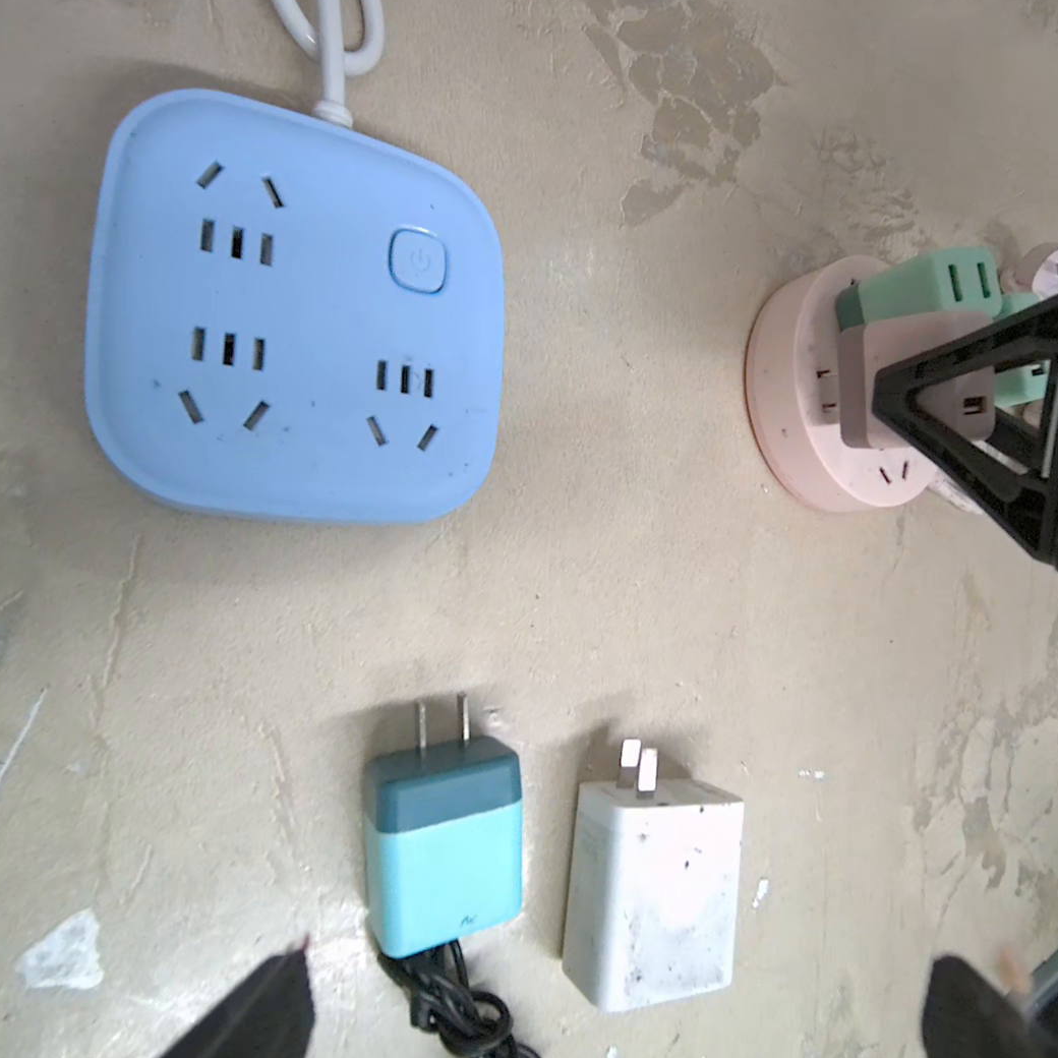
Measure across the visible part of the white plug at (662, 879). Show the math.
Physical span ≈ 5.7 cm
Edge pixels: (571, 872), (739, 885)
Span in the image = √((739 - 571)² + (885 - 872)²) = 169 px
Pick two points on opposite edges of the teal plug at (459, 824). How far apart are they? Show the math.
Physical span ≈ 4.2 cm
Edge pixels: (366, 828), (522, 823)
Span in the image = √((522 - 366)² + (828 - 823)²) = 156 px
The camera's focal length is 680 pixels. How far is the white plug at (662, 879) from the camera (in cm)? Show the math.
Depth = focal length × physical span / span in the image = 680 × 5.7 / 169 = 22.9 cm
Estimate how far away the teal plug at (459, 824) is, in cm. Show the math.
Depth = focal length × physical span / span in the image = 680 × 4.2 / 156 = 18.3 cm
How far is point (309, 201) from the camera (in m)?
0.162
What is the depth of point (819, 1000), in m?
0.299
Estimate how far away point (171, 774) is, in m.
0.176
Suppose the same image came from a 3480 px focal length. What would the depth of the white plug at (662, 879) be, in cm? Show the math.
Depth = focal length × physical span / span in the image = 3480 × 5.7 / 169 = 117.4 cm
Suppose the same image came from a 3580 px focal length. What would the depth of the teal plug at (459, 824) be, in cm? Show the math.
Depth = focal length × physical span / span in the image = 3580 × 4.2 / 156 = 96.4 cm
